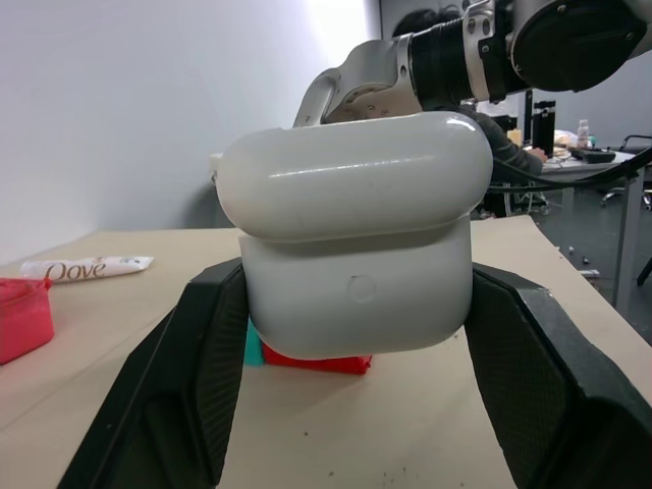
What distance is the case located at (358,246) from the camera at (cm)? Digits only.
8.3
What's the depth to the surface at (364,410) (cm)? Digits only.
25.3
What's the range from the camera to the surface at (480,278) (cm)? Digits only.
8.7
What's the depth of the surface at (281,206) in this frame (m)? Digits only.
0.076
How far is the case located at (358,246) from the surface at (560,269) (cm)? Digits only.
45.7
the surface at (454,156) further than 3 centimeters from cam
Yep
